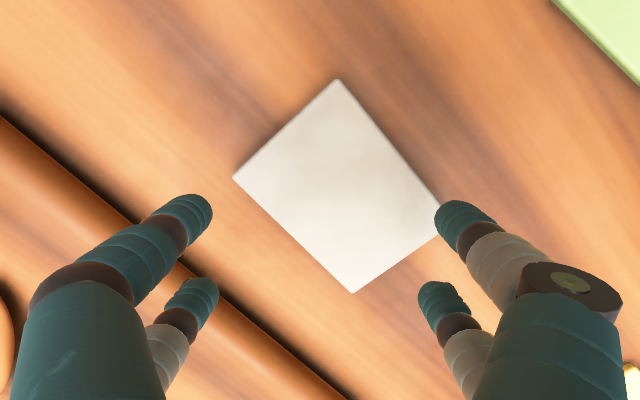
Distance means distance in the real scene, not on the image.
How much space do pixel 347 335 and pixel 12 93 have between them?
0.711ft

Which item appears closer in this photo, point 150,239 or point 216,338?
point 150,239

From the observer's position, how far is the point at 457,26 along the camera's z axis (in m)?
0.13

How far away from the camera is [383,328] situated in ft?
0.64

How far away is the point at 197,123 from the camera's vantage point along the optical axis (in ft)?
0.48

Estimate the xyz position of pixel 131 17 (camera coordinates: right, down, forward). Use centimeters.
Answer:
(-8.0, -7.8, 13.1)

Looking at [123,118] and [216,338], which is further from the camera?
[216,338]

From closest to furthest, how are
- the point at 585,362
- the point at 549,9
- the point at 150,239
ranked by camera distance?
the point at 585,362, the point at 150,239, the point at 549,9

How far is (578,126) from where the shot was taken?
0.482 feet

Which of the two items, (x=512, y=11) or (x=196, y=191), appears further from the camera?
(x=196, y=191)

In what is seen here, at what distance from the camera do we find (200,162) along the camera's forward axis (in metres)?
0.15

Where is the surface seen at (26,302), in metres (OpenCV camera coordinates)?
(-0.151, 0.053, 0.158)

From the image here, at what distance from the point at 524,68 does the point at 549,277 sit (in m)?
0.11

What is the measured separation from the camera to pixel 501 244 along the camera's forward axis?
0.09 metres

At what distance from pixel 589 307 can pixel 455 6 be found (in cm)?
12.3

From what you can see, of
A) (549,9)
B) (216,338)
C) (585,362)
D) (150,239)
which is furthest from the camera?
(216,338)

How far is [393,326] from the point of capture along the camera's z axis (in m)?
0.19

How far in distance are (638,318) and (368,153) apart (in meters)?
0.20

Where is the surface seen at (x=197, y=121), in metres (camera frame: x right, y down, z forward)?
(-0.059, -0.038, 0.147)

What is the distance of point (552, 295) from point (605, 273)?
16.6cm

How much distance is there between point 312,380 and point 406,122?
16.3cm

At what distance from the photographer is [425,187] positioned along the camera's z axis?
0.15m

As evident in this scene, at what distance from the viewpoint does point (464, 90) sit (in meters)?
0.14
